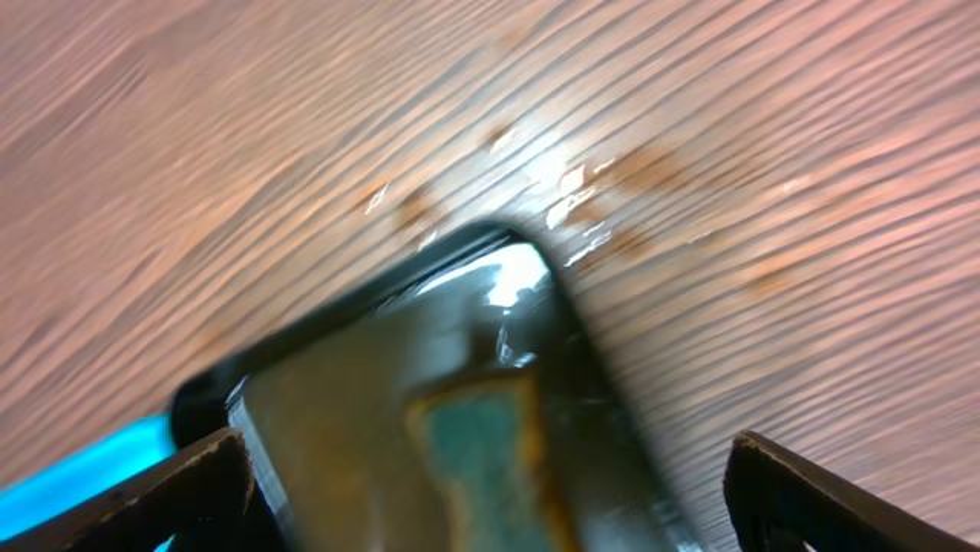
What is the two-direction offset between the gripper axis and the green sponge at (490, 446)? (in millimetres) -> 2 mm right and 98 mm down.
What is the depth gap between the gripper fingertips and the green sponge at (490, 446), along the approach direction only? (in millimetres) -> About 105 mm.
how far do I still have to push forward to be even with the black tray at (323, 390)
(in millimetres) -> About 125 mm.
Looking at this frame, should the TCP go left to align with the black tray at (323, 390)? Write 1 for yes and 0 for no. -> 1
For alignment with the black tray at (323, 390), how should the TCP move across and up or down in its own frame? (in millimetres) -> 80 mm left and 81 mm down.
